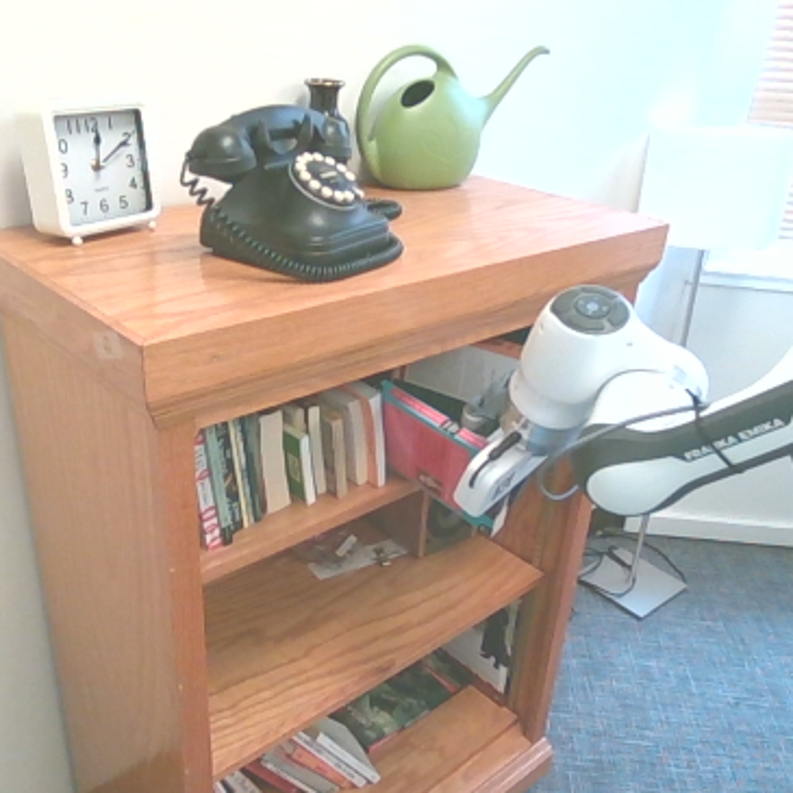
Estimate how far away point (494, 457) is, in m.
0.877
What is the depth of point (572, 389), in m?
0.816
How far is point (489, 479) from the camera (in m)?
0.888
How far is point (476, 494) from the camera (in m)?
0.905
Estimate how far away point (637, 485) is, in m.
0.745
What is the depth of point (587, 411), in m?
0.858
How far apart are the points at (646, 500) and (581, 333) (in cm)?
15.6
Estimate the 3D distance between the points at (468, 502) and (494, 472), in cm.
5.2
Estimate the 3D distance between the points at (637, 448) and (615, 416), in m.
0.046
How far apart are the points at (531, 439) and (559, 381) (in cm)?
9.2
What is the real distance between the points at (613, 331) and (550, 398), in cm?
9.3
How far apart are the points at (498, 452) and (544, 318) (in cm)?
15.0
